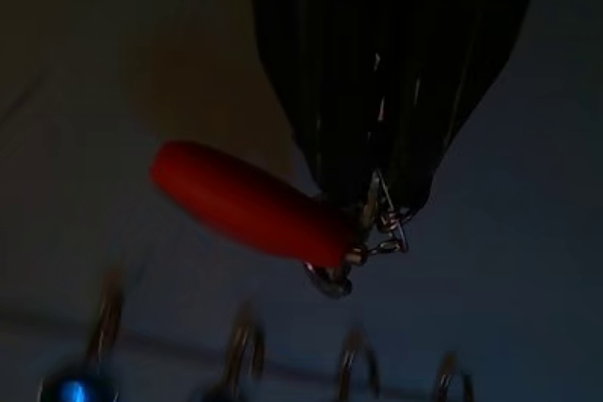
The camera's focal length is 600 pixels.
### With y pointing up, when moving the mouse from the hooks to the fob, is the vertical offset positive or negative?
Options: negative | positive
positive

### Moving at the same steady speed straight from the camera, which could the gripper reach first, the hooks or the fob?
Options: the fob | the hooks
the fob

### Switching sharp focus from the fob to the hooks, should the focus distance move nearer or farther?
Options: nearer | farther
farther

